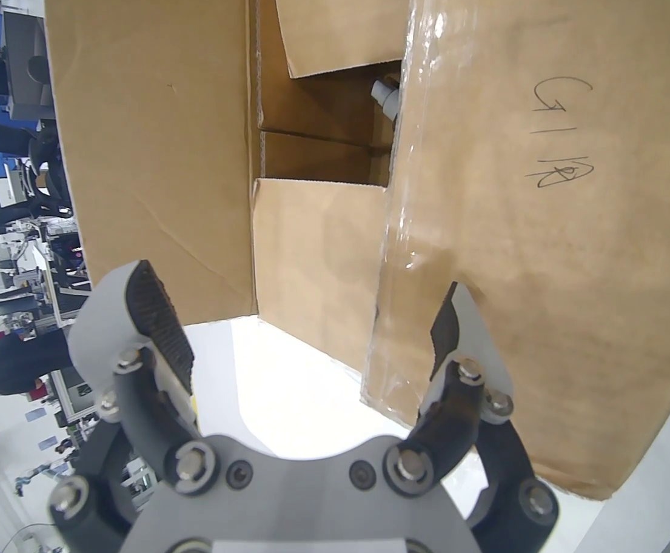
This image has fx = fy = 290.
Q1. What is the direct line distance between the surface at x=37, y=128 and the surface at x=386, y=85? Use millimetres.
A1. 3841 millimeters

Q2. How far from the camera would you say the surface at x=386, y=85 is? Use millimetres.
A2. 266 millimeters

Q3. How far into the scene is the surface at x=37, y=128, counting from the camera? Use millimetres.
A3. 2357 millimeters

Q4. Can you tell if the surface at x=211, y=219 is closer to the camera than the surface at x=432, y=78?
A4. no

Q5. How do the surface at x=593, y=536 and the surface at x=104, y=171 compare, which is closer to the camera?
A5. the surface at x=104, y=171

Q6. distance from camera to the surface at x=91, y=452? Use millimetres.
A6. 65 millimeters

